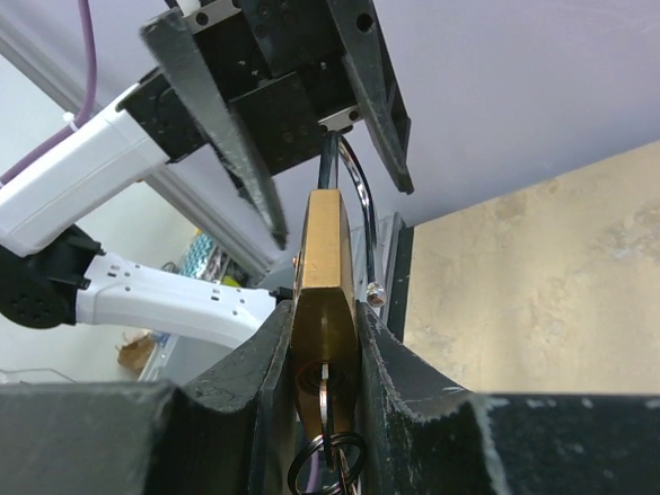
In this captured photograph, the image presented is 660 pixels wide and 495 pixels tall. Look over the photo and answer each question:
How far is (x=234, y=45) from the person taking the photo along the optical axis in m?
0.227

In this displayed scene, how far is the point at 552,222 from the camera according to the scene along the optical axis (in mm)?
536

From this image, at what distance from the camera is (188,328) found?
465 mm

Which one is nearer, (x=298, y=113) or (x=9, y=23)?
(x=298, y=113)

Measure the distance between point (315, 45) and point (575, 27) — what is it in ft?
1.324

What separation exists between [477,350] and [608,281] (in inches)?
5.85

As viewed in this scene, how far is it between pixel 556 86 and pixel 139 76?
1.857 ft

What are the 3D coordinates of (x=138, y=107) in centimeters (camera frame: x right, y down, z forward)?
(-13.4, -9.7, 30.9)

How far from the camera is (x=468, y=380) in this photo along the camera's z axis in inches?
18.41

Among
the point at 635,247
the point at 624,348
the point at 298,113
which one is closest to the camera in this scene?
the point at 298,113

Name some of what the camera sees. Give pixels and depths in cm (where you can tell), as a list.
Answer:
- key ring (328, 467)
- padlock (324, 274): 9.7 cm

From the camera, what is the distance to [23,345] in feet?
6.400

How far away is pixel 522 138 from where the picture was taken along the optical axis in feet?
1.929

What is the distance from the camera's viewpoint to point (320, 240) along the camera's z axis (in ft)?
0.353

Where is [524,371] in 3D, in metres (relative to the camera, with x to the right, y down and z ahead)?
(0.193, 0.124, 0.436)

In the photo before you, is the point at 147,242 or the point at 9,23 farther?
the point at 147,242

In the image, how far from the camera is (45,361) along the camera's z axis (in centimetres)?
199.2

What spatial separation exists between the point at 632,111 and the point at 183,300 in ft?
1.849
